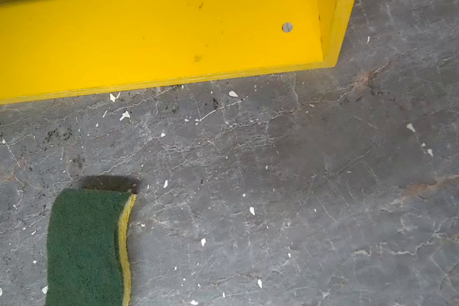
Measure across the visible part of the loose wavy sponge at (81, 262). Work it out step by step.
Real size ≈ 6.9 cm
Edge pixels: (47, 260), (129, 266)
Size in the image = sqrt((129 - 47)^2 + (266 - 260)^2) = 82 px
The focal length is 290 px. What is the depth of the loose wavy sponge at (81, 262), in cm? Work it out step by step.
Distance from the camera = focal length * real size / size in the image = 290 * 6.9 / 82 = 24.4 cm
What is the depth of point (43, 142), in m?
0.30
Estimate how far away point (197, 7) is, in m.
0.29
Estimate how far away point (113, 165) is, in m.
0.28
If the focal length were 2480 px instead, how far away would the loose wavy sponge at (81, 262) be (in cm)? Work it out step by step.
Distance from the camera = focal length * real size / size in the image = 2480 * 6.9 / 82 = 208.7 cm
